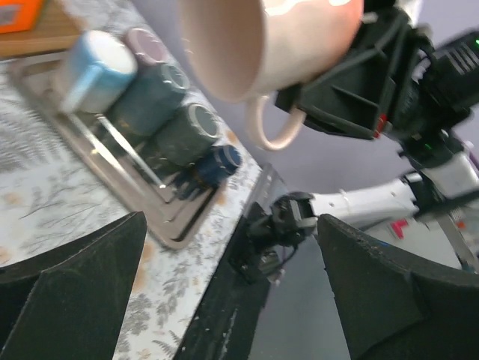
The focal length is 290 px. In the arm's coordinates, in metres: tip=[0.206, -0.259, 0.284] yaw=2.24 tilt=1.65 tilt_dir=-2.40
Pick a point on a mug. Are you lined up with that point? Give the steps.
Mug: pixel (95, 71)
Going straight down, the gripper lands at: (35, 337)
Gap right in the image ≈ -0.093 m, ignoring height (the point only appears right of the landing spot because of the viewpoint)
Gap up in the image ≈ 0.280 m
Image right, in the arm's axes = (cos(yaw), sin(yaw)) = (cos(2.24), sin(2.24)) = (-0.620, 0.784)
Image up, in the arm's axes = (-sin(yaw), cos(yaw)) = (-0.784, -0.620)
Move = gap right × image right + gap up × image up = -0.093 × (-0.620, 0.784) + 0.280 × (-0.784, -0.620) = (-0.162, -0.247) m
Target = tip + move = (0.206, -0.259) + (-0.162, -0.247) = (0.044, -0.506) m
Length of the move = √((-0.162)² + (-0.247)²) = 0.295 m
Lined up (within 0.02 m)? 0.295 ≥ 0.02, so no
